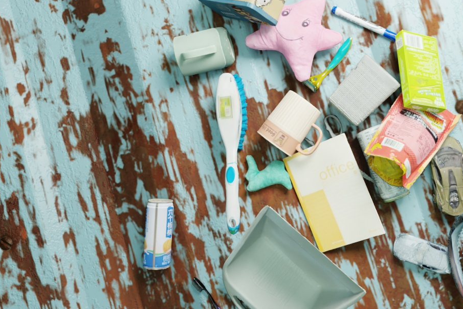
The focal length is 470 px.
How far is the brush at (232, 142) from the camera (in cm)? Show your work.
Edge pixels: (227, 72), (234, 233)
True size parallel to the image plane ≈ 31.7 cm
Apparent size = √((234 − 227)² + (233 − 72)²) = 161 px
Distance from the camera = focal length × true size ÷ apparent size = 470 × 31.7 ÷ 161 = 92.5 cm
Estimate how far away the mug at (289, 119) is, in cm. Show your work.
Edge pixels: (273, 110), (319, 143)
True size parallel to the image plane ≈ 11.2 cm
Apparent size = √((319 − 273)² + (143 − 110)²) = 57 px
Distance from the camera = focal length × true size ÷ apparent size = 470 × 11.2 ÷ 57 = 92.4 cm
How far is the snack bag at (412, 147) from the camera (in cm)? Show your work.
Edge pixels: (447, 110), (394, 185)
True size parallel to the image plane ≈ 17.5 cm
Apparent size = √((447 − 394)² + (185 − 110)²) = 92 px
Distance from the camera = focal length × true size ÷ apparent size = 470 × 17.5 ÷ 92 = 89.4 cm
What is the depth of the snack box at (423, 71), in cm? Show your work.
Edge pixels: (414, 33), (425, 111)
True size parallel to the image plane ≈ 15.1 cm
Apparent size = √((425 − 414)² + (111 − 33)²) = 79 px
Distance from the camera = focal length × true size ÷ apparent size = 470 × 15.1 ÷ 79 = 89.8 cm
